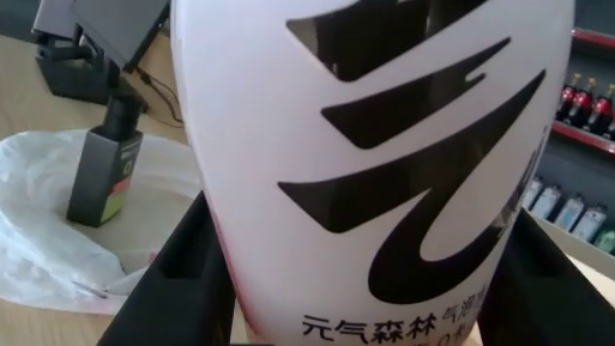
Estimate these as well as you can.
is the spot at 168,196 nearer to camera compared to the spot at 363,325
no
Less than 0.2 m between the lens and the spot at 326,322?
yes
Quick one: depth of the spot at 586,317? Use a full sentence.
The distance from the camera to the spot at 586,317 is 0.070 m.
Based on this photo, what's the distance between the spot at 363,325 and the spot at 393,205? Use a full sentence.
The segment joining the spot at 363,325 and the spot at 393,205 has a length of 0.027 m.
From where this photo was taken, how far away is the spot at 355,279? Use a full sentence.
The spot at 355,279 appears at a camera distance of 0.067 m.
